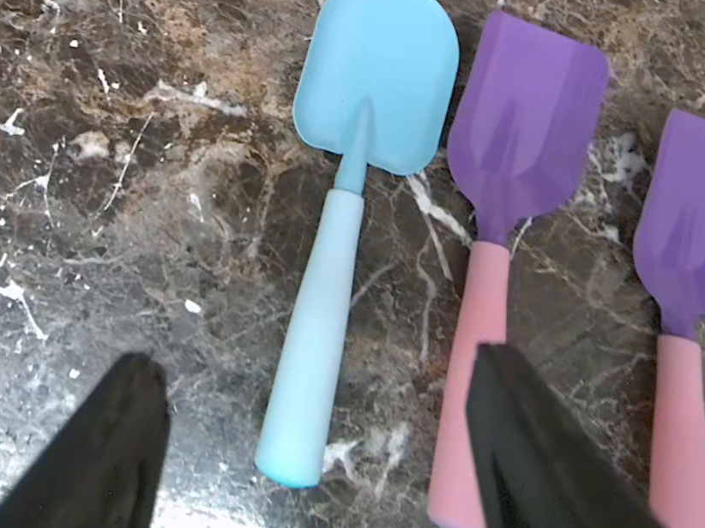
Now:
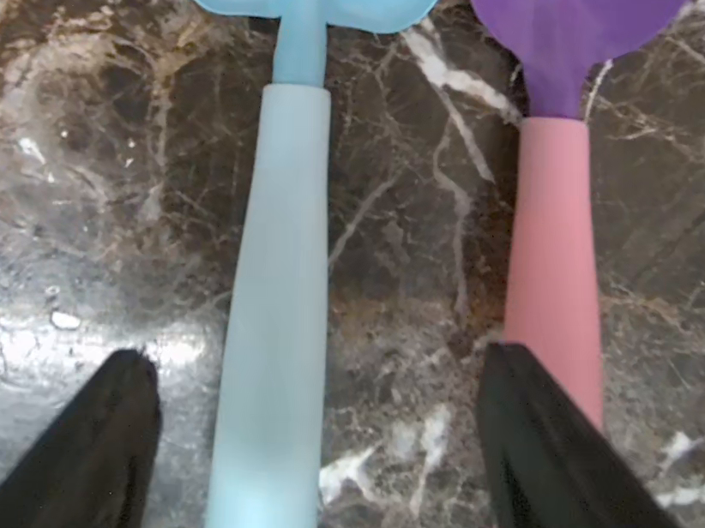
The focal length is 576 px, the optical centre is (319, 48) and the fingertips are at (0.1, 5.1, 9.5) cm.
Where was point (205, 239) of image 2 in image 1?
[278, 276]
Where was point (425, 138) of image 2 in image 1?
[414, 243]
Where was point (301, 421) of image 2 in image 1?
[321, 396]
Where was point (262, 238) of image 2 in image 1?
[316, 274]
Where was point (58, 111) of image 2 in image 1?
[213, 182]
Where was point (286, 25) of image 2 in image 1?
[345, 159]
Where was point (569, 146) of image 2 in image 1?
[498, 261]
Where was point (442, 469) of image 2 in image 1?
[399, 469]
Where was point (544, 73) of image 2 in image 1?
[488, 218]
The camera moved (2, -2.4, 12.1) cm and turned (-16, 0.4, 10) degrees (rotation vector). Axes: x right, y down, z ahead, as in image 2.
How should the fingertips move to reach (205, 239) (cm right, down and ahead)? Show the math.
Match in image 1: (278, 276)
Lens distortion: small, but non-square pixels can throw off triangulation
Estimated depth ≈ 15.0 cm
Right of the camera ≈ -3.0 cm
Down from the camera ≈ 4.6 cm
From the fingertips = (right, down, depth) − fingertips = (-3.0, 4.6, 15.0) − (0.1, 5.1, 9.5) = (-3.1, -0.5, 5.5) cm
Would closing now pinch that exact spot? no
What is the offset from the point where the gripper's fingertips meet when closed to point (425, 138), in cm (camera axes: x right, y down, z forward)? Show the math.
Match in image 1: (414, 243)
Lens distortion: small, but non-square pixels can throw off triangulation
Estimated depth ≈ 16.2 cm
Right of the camera = (x − centre x) × depth ÷ focal length = (425 − 319) × 16.2 ÷ 576 = 3.0 cm
Down from the camera = (y − centre y) × depth ÷ focal length = (138 − 48) × 16.2 ÷ 576 = 2.5 cm
From the fingertips = (right, down, depth) − fingertips = (3.0, 2.5, 16.2) − (0.1, 5.1, 9.5) = (2.9, -2.6, 6.7) cm
Would closing now pinch that exact spot? no
